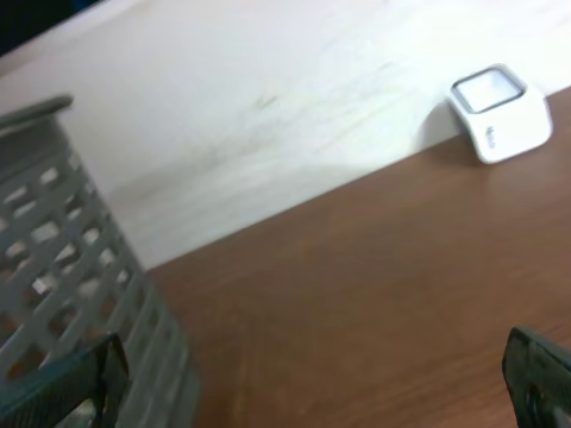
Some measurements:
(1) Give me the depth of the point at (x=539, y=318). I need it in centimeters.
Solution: 27.5
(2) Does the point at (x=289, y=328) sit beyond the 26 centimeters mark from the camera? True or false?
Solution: True
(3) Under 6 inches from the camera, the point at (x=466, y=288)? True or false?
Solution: False
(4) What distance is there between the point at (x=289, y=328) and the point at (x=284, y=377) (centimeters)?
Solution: 6.0
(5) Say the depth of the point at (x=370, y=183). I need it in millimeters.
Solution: 596
